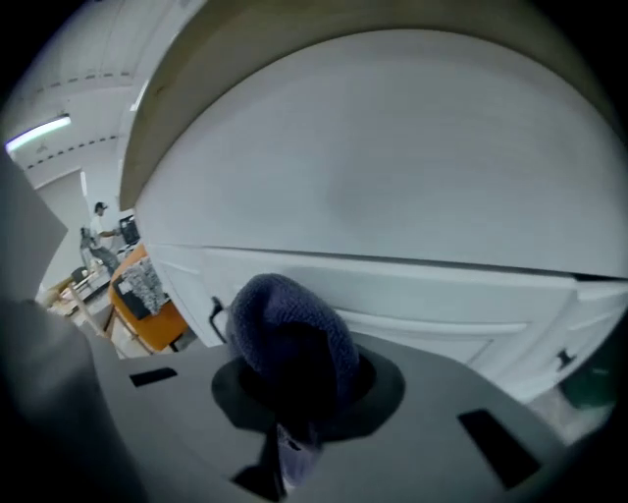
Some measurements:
Operator: the depth at the spot at 256,363 in inches? Reply in plain English.
Robot: Close to 2.2 inches.
